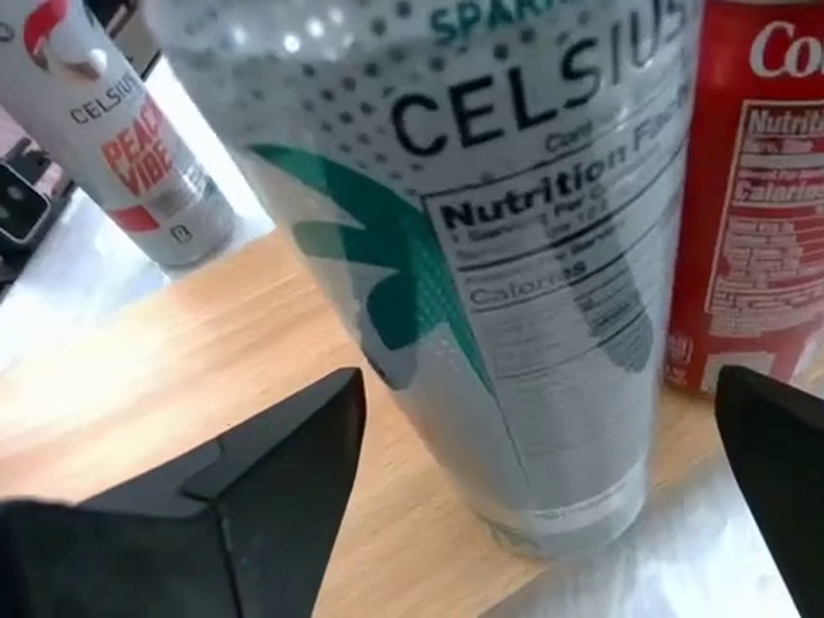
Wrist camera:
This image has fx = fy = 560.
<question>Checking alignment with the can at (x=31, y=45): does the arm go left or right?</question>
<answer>left</answer>
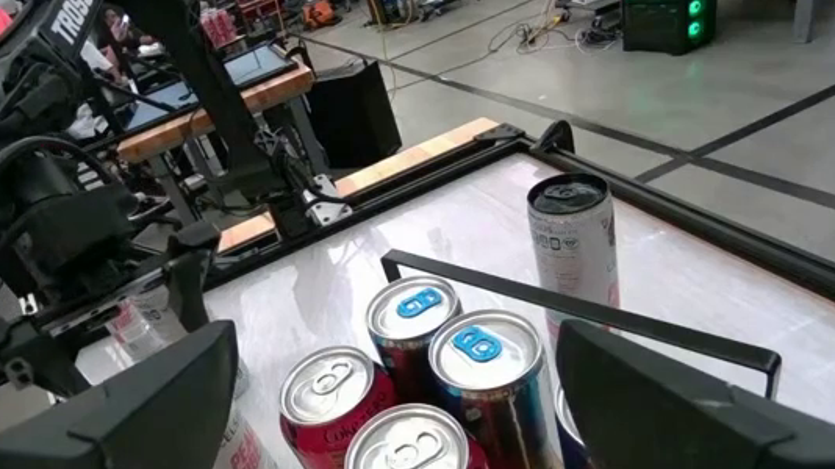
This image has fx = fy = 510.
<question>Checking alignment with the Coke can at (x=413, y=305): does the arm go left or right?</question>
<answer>right</answer>
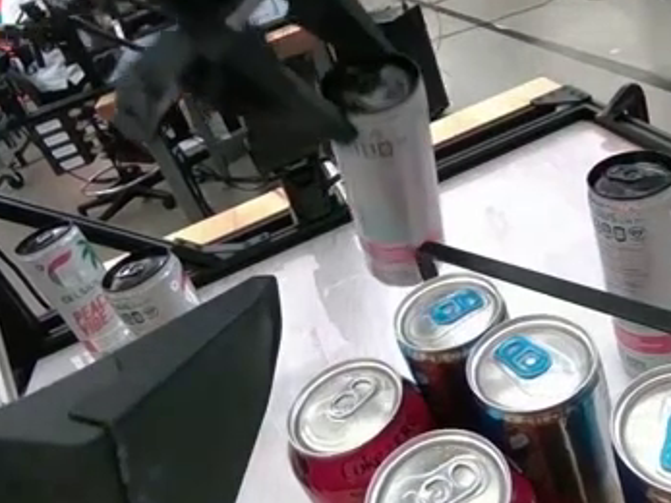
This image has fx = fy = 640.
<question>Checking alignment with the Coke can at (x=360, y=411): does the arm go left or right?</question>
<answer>left</answer>
